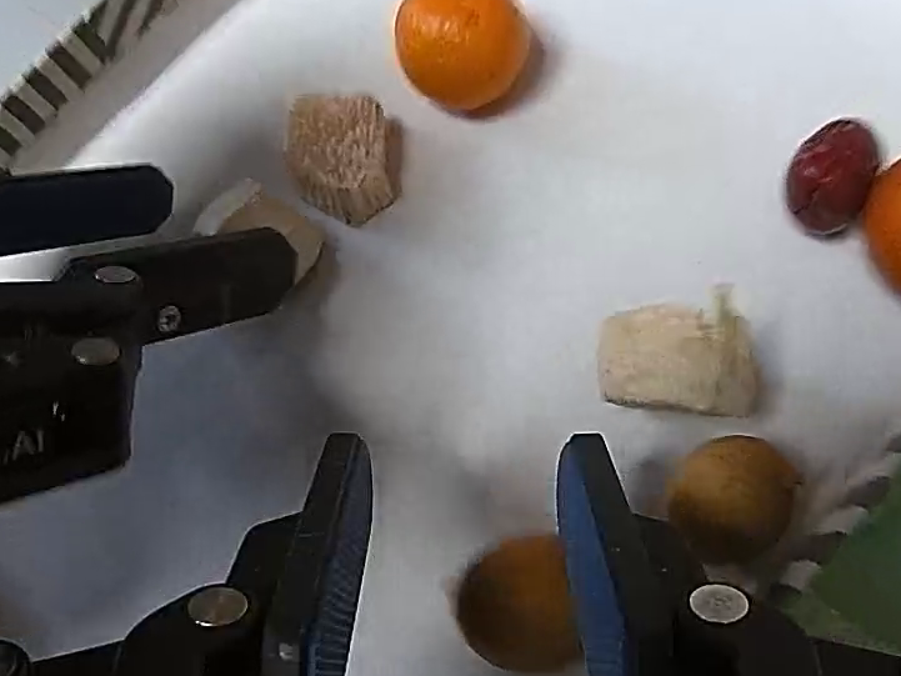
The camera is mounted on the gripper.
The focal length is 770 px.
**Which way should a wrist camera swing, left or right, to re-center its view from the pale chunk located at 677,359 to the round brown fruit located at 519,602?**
left

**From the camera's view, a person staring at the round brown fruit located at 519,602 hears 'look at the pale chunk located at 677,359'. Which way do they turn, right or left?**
right

